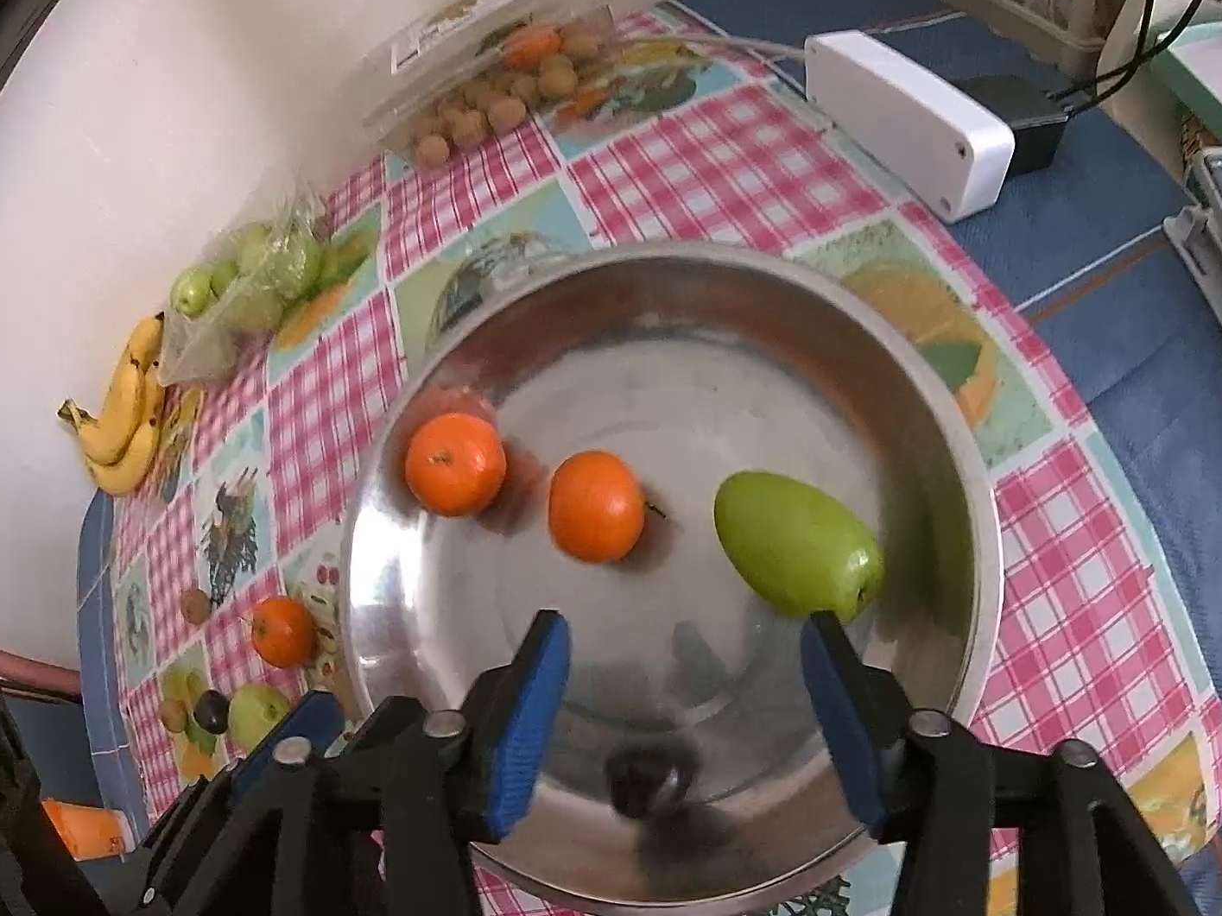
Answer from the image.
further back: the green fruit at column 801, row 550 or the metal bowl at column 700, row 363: the metal bowl
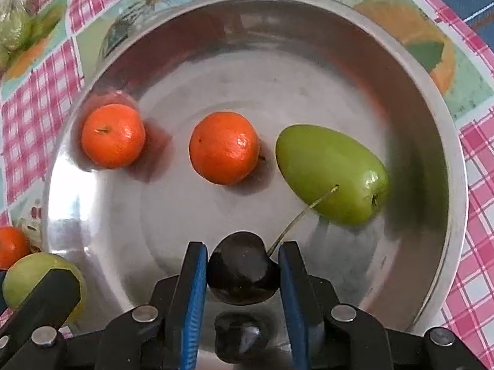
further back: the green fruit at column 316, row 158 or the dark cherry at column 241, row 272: the green fruit
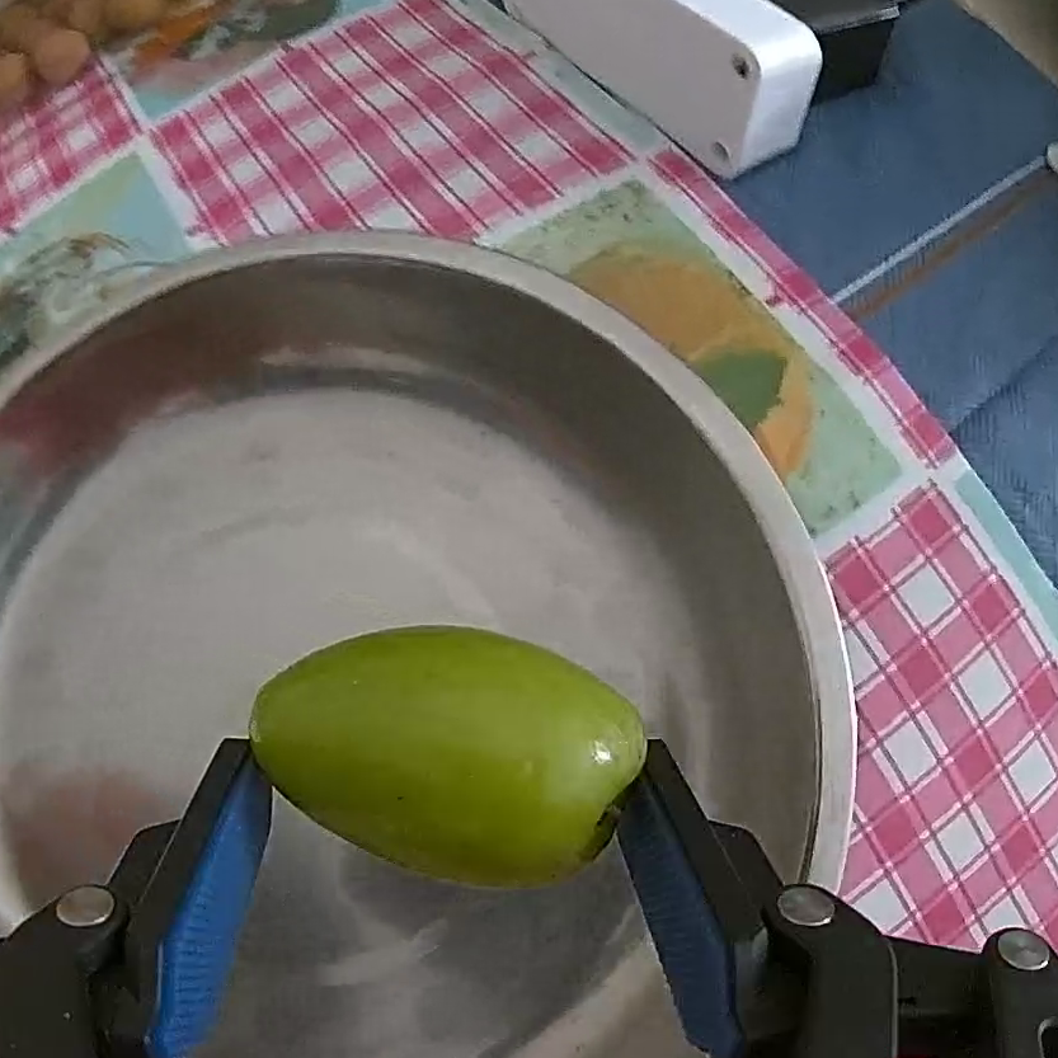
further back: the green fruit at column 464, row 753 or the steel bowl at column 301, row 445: the steel bowl
